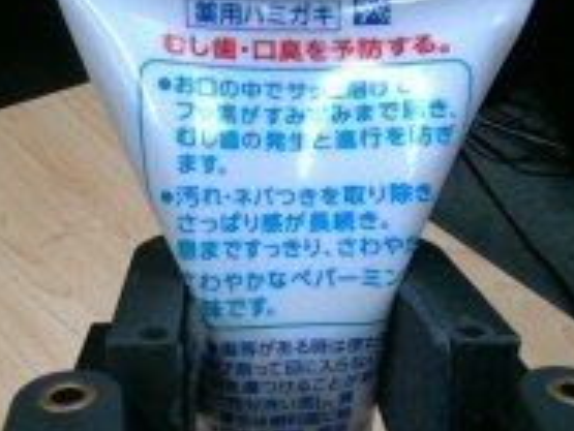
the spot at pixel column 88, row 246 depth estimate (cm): 42.7
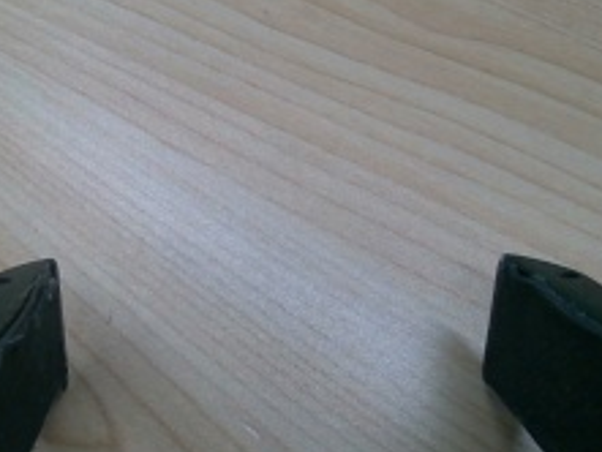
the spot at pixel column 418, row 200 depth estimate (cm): 12.7
